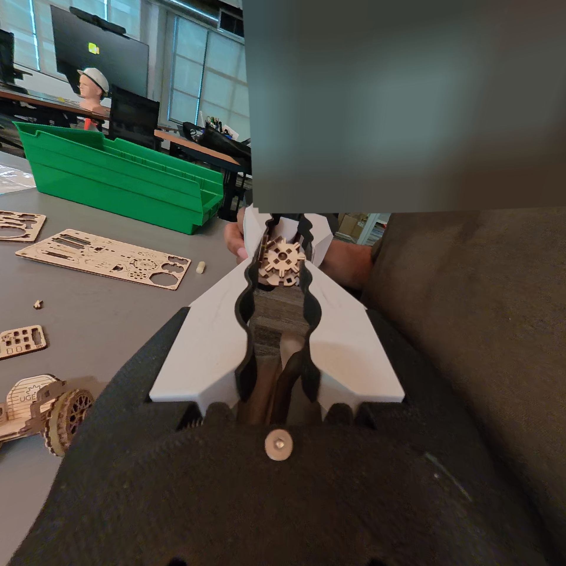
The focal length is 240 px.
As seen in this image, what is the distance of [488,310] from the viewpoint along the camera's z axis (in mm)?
132

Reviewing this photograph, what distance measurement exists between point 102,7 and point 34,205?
23.214 ft

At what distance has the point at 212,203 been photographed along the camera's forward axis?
522 millimetres

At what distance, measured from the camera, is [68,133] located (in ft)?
1.487

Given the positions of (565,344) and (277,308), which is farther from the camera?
(277,308)

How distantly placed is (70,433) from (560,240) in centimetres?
27.2

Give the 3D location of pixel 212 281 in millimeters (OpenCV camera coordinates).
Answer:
(-103, -2, 346)

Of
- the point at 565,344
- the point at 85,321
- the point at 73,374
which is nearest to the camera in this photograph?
the point at 565,344

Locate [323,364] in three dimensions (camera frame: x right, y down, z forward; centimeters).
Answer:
(1.2, 2.5, 7.2)

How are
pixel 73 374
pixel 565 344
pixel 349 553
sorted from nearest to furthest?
pixel 349 553, pixel 565 344, pixel 73 374

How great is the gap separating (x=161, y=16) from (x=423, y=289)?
23.698 feet

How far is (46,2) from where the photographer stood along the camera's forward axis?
4234 millimetres

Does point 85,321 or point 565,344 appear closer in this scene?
point 565,344

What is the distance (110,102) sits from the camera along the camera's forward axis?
11.003ft

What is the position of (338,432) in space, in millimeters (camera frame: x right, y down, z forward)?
(12, 33, 52)

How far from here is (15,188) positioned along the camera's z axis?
1.305 feet

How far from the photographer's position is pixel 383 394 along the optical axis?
0.064 metres

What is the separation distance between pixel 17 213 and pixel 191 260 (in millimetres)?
237

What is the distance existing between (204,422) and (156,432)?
1.1 cm

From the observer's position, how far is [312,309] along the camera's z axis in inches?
3.99

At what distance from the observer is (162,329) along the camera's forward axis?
0.083 meters

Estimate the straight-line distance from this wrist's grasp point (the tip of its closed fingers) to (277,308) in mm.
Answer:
1538

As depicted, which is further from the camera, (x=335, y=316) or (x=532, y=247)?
(x=532, y=247)

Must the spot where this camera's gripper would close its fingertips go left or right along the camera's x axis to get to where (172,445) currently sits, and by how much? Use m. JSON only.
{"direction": "left", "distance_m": 0.023}

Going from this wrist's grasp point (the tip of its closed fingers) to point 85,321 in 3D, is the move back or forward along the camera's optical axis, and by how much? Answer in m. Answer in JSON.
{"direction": "forward", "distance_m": 0.068}

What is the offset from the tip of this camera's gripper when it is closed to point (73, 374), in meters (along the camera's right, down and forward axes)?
(-0.157, 0.083, 0.025)

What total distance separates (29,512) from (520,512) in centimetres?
22.7
